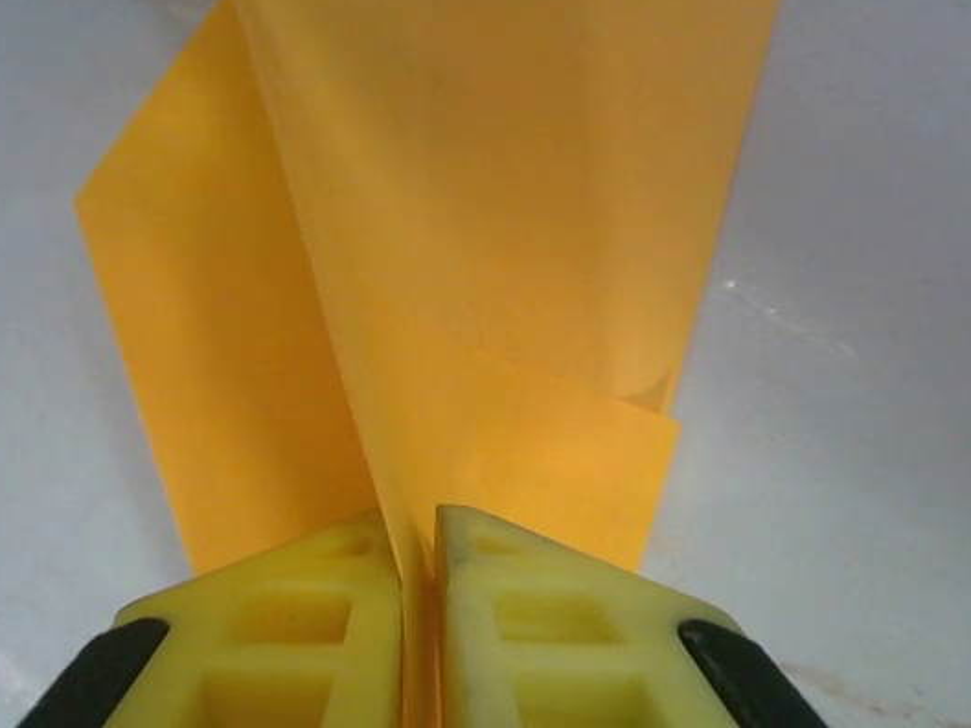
- Relative to the gripper, where exactly is the paper near x=510, y=177: left/right, above/below, ahead/behind? [metres] Reply in plain English.
- Relative to the jaws and in their own frame, the paper near x=510, y=177 is 0.015 metres to the right, 0.034 metres up and 0.050 metres forward.
